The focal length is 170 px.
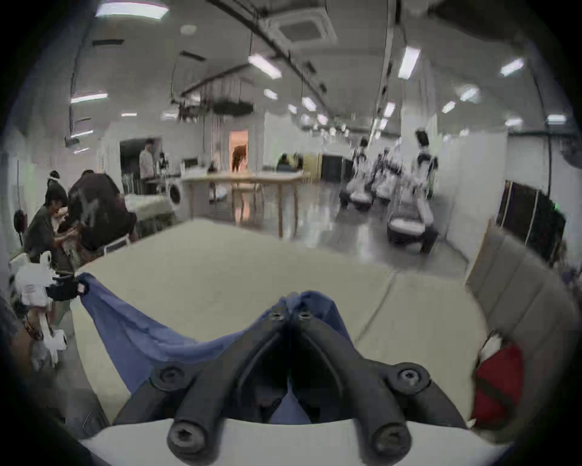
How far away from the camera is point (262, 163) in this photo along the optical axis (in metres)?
6.75

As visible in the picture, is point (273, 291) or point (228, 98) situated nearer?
point (273, 291)

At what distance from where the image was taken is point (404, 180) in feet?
5.67

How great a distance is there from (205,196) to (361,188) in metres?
3.16

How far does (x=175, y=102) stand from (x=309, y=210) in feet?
23.29

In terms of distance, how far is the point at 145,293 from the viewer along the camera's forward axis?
502 mm

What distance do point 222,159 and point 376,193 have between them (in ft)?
23.33

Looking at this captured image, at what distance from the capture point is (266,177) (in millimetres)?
1818

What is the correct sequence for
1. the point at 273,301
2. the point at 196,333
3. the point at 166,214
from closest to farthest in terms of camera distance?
the point at 196,333 → the point at 273,301 → the point at 166,214

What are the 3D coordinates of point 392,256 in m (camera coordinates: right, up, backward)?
(1.190, -0.277, -1.787)

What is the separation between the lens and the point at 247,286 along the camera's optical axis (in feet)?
2.09

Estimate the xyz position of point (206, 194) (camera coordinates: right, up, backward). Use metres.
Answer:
(-1.510, 0.697, -2.800)

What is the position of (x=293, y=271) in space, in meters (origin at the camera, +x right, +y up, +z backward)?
(0.009, -0.171, -0.747)

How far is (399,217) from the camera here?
1.99 meters

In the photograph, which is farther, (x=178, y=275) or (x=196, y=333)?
(x=178, y=275)

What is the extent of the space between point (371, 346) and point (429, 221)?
6.916ft

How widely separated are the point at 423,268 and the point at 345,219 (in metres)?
1.69

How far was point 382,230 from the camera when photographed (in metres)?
2.56

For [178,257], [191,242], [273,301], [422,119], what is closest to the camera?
[273,301]

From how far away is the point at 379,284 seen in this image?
2.185 feet

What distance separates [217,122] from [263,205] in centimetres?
602.3

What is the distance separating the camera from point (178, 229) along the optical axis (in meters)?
1.13

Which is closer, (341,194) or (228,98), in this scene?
(341,194)
